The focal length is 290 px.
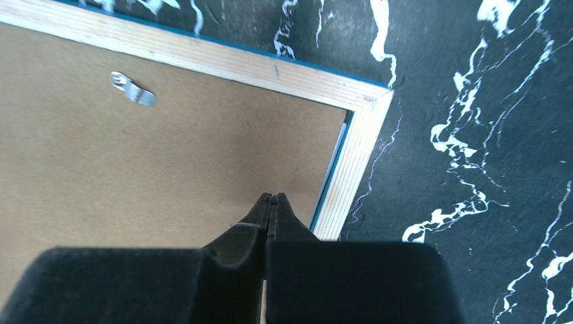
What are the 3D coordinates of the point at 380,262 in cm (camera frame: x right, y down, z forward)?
(1.0, 1.1, 3.2)

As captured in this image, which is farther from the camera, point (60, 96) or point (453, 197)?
point (453, 197)

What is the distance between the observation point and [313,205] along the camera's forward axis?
16.7 cm

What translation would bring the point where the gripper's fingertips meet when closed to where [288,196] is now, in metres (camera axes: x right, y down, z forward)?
(0.008, 0.000, 0.016)

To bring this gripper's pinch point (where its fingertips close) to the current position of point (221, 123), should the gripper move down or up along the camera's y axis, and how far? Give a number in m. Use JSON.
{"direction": "up", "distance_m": 0.039}

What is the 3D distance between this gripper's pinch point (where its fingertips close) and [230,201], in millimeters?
32

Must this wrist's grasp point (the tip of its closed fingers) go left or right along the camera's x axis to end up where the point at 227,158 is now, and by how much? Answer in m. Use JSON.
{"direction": "left", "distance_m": 0.024}

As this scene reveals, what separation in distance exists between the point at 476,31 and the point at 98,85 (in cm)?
18.8

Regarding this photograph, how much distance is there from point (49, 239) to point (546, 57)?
11.95 inches

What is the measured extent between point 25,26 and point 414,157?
8.04 inches

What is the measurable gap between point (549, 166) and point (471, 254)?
73 millimetres

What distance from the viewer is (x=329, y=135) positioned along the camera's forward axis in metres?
0.150

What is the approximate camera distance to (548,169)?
172mm

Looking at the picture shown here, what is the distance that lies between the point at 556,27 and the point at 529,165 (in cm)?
7.5

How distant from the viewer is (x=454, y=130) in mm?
164

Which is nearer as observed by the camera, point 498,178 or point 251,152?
point 251,152

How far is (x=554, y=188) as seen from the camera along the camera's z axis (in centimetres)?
17.8

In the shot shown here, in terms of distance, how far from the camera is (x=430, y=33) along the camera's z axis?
14.4cm

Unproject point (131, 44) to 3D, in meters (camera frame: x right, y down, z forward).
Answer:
(-0.070, -0.055, 0.131)

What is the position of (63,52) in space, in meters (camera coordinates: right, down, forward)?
(-0.105, -0.053, 0.136)

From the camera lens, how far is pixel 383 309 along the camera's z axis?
0.029 meters

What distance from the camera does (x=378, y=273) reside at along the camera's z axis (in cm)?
3.2

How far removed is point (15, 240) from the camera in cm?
18.5

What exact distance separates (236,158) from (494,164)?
15.1 cm

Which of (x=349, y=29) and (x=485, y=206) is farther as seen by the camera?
(x=485, y=206)
